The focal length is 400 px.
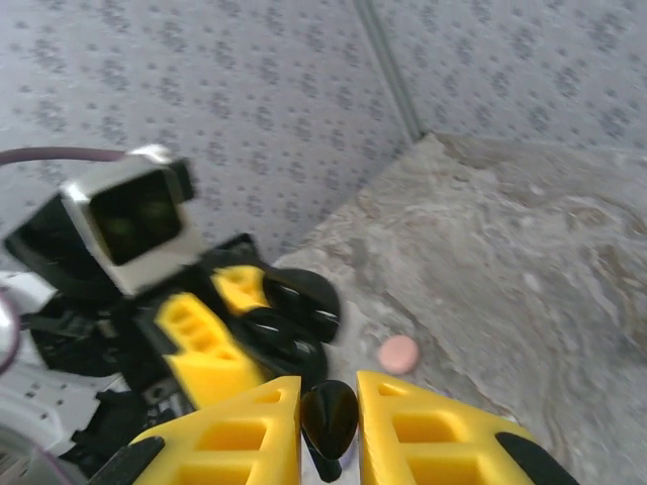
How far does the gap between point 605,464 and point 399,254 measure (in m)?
0.37

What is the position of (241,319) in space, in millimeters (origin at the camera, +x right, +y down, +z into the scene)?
(-35, 32, 166)

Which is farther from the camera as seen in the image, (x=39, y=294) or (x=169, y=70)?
(x=169, y=70)

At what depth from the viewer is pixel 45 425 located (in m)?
0.41

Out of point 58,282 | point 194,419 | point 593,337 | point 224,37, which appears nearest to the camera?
point 194,419

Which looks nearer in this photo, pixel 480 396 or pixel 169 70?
pixel 480 396

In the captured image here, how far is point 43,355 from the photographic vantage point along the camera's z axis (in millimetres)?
294

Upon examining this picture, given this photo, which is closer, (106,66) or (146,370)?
(146,370)

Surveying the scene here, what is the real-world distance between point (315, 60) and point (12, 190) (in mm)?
575

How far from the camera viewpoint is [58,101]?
1.987 feet

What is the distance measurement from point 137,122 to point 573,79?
68.6 cm

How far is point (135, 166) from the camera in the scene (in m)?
0.18

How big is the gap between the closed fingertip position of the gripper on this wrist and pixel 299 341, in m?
0.06

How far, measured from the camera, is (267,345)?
156mm

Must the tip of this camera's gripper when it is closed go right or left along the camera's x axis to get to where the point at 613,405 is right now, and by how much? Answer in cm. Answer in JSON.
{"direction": "right", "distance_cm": 25.1}

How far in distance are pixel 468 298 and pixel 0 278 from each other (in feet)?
1.59

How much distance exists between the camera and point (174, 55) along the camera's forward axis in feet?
2.18

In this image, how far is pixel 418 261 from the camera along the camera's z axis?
0.60 meters

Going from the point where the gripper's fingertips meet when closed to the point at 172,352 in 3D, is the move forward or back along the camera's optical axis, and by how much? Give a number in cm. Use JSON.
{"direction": "forward", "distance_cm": 7.0}

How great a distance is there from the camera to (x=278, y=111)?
77.9 centimetres

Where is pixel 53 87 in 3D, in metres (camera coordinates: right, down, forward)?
(-0.416, -0.238, 0.598)

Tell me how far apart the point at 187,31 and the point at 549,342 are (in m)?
0.70

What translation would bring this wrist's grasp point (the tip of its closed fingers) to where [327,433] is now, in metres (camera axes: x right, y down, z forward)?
(-0.001, 0.006, -0.008)

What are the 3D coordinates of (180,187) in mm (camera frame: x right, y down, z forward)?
(-76, -29, 206)

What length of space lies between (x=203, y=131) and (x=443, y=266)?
1.591 feet

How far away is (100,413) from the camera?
44.8 cm

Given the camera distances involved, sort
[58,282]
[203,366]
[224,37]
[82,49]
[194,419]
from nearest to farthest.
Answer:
[194,419], [203,366], [58,282], [82,49], [224,37]
